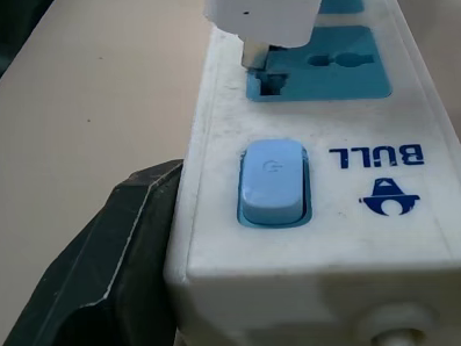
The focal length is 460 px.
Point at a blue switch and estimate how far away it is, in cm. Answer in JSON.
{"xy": [272, 178], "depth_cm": 7.5}
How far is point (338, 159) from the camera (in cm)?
8.2
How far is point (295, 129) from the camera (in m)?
0.088
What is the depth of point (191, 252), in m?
0.069
